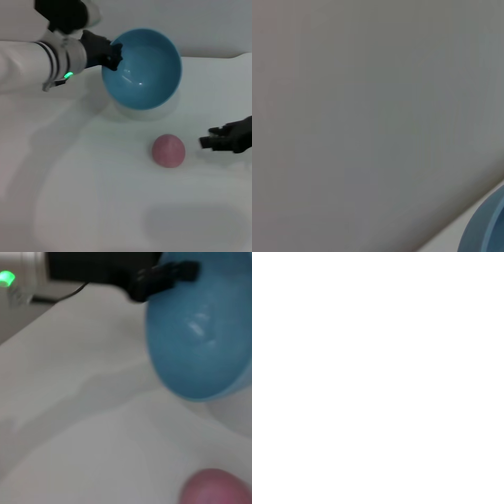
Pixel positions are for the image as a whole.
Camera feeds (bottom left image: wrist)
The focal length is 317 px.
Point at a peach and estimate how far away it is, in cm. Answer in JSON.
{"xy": [219, 491], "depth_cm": 28.2}
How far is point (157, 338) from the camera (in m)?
0.354
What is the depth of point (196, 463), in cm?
32.5
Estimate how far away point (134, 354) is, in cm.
49.8
